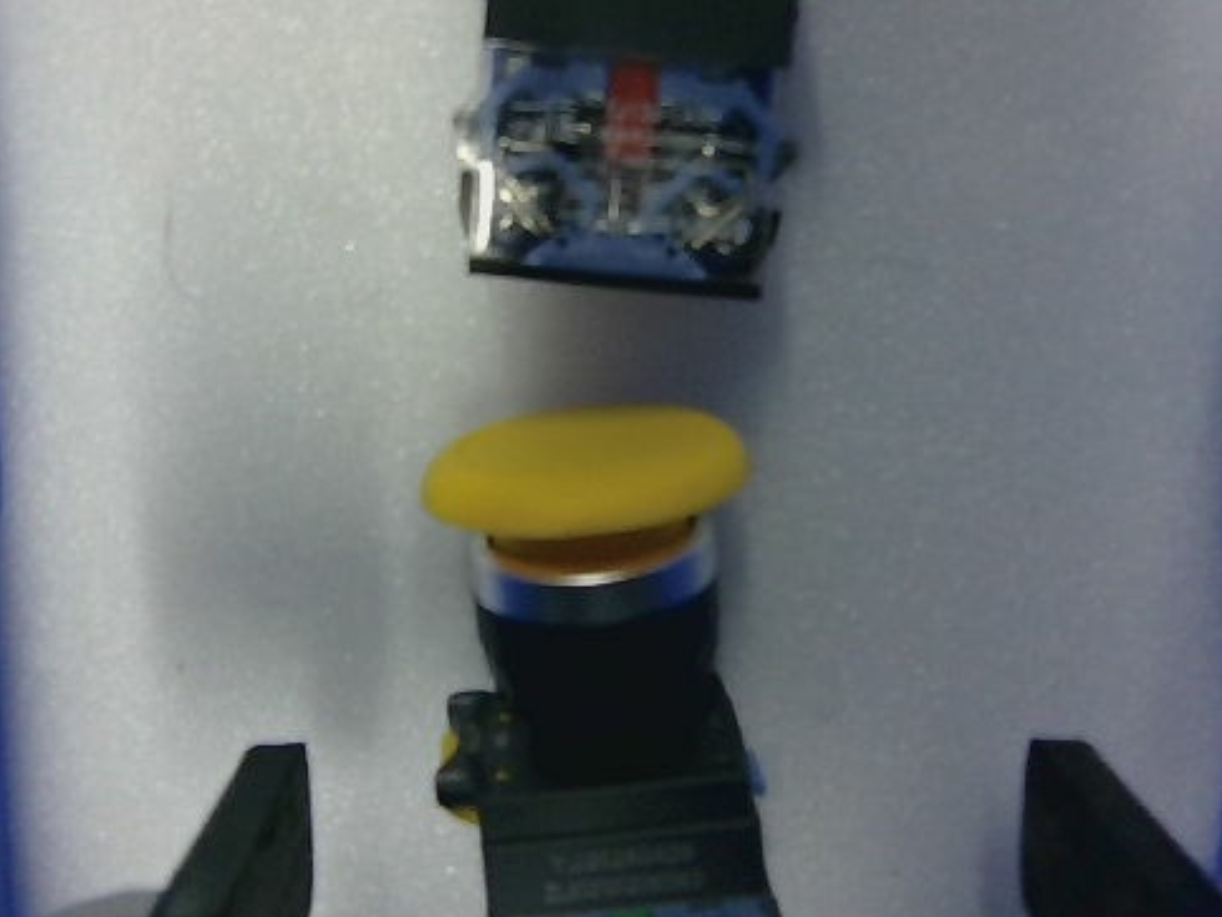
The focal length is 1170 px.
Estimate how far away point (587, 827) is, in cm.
13.5
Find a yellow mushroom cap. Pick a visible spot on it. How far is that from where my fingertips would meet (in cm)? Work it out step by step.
Where the fingertips would meet: at (678, 765), depth ≈ 16.0 cm
Yellow mushroom cap: at (566, 473), depth ≈ 13.4 cm
Forward = object depth - fingertip depth = 13.4 - 16.0 = -2.6 cm
Right of the fingertips ≈ -1.5 cm
Down from the fingertips ≈ -4.3 cm
Total distance = √(forward² + right² + down²) = √((-2.6)² + (-1.5)² + (-4.3)²) = 5.2 cm
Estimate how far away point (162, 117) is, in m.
0.154
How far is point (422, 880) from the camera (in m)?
0.168
